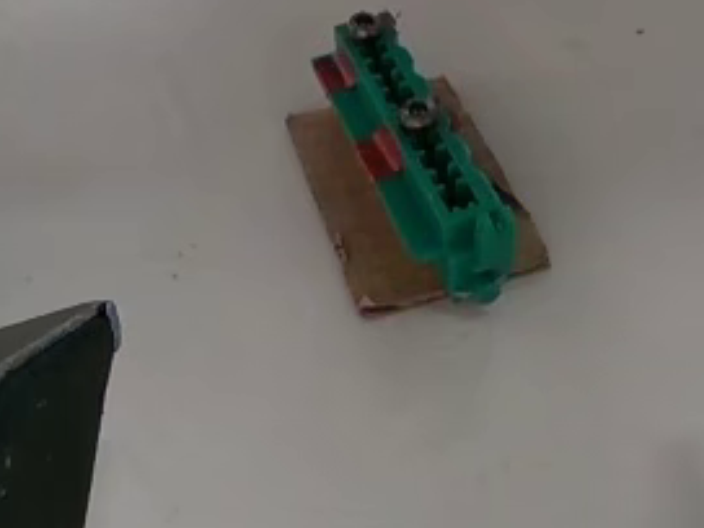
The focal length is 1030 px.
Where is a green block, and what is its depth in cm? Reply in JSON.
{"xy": [451, 221], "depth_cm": 12.9}
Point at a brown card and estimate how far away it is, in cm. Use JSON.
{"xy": [389, 280], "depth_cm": 13.9}
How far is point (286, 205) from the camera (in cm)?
15.1
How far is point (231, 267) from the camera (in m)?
0.14
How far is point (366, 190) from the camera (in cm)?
15.0
